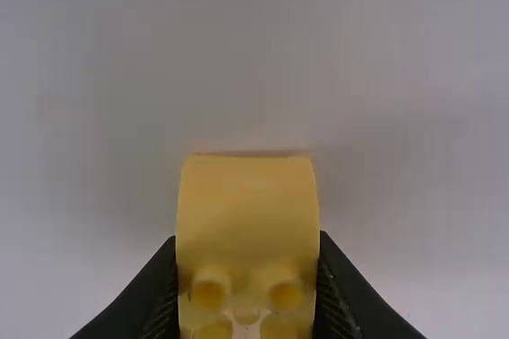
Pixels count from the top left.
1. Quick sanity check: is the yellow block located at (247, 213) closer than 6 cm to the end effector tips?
Yes.
